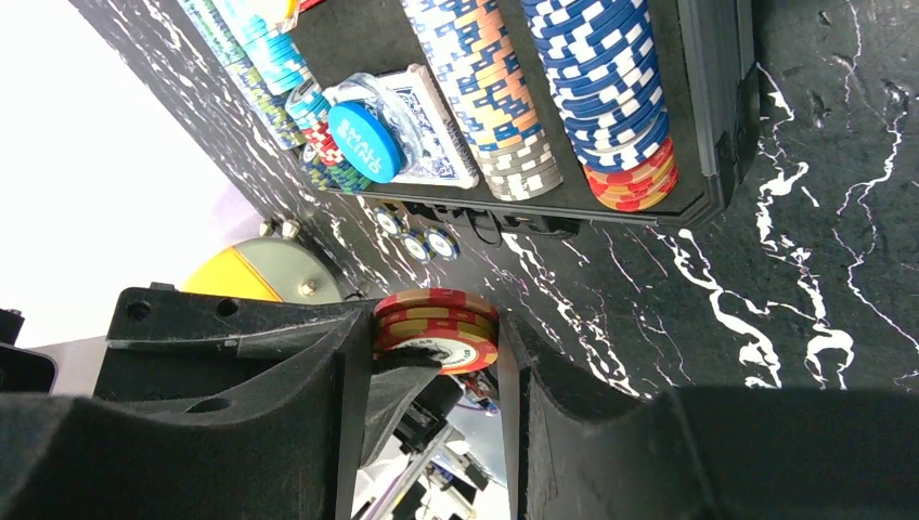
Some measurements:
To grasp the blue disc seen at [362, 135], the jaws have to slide left.
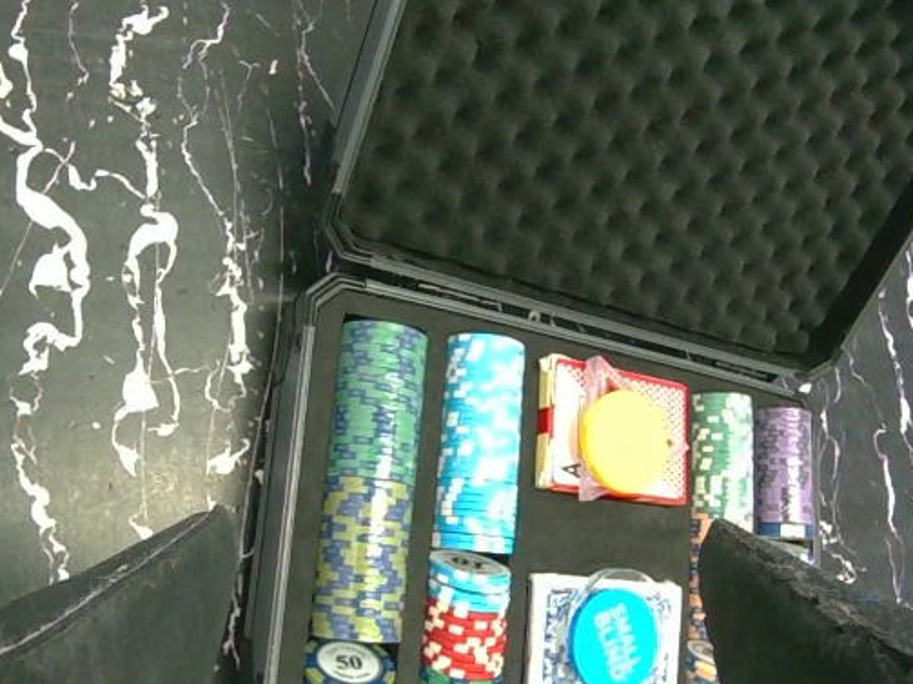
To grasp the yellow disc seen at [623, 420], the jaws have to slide right.
